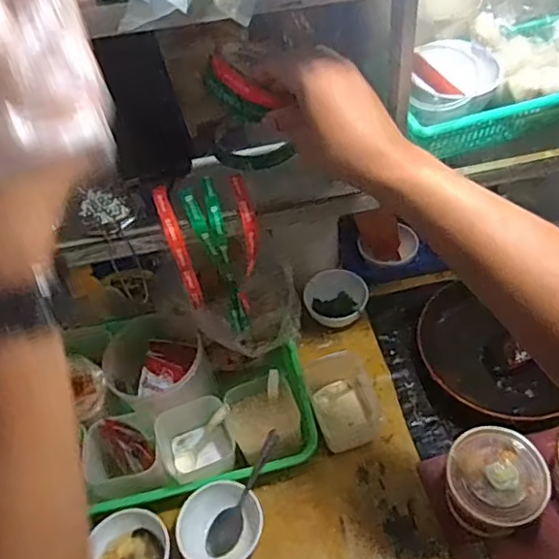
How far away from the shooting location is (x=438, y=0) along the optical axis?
0.572 meters

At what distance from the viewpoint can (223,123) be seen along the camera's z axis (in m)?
0.589

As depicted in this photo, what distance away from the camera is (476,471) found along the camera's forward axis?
0.619 meters

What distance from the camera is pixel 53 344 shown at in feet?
0.913

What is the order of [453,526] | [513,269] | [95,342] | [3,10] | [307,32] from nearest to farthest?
[3,10], [513,269], [307,32], [453,526], [95,342]

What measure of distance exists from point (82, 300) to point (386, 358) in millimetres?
422

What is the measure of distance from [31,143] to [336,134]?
230 millimetres

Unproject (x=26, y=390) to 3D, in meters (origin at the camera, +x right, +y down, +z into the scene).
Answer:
(-0.112, 0.050, 0.263)

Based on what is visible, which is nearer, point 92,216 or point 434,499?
point 92,216

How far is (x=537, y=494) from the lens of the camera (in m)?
0.595

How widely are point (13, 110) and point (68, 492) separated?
0.618ft

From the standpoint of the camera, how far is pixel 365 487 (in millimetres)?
688

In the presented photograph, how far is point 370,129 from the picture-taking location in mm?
409

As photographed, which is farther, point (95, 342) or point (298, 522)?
point (95, 342)

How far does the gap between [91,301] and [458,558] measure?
1.821 feet

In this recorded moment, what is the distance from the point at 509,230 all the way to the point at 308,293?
0.486 metres

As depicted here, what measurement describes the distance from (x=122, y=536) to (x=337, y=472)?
25.7 centimetres

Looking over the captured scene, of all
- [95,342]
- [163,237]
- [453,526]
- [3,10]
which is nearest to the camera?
[3,10]

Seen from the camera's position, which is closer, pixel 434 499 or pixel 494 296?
pixel 494 296

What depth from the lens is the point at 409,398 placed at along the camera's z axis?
0.758 meters

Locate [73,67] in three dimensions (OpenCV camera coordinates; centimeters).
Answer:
(-8.5, -8.8, 24.1)

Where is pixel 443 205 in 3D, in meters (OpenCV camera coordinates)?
(0.113, -0.051, 0.383)

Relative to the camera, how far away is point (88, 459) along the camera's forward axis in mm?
687
